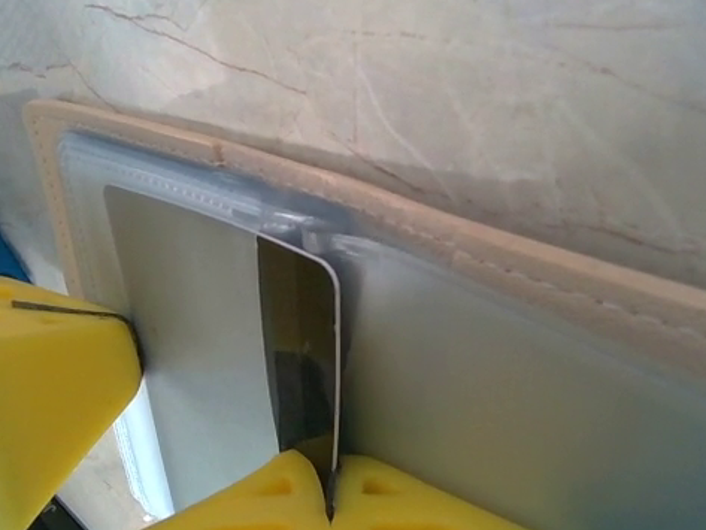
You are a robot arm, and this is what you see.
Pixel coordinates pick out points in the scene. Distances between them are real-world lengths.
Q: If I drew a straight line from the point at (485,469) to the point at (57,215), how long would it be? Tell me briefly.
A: Around 11.0 cm.
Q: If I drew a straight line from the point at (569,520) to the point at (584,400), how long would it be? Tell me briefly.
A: Around 1.5 cm.
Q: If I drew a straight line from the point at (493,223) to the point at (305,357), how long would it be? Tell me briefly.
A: Around 3.3 cm.
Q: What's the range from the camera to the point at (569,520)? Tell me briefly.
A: Roughly 6.7 cm from the viewpoint.
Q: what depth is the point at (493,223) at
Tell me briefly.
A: 6.7 cm.
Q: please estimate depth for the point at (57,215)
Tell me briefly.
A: Roughly 13.2 cm.
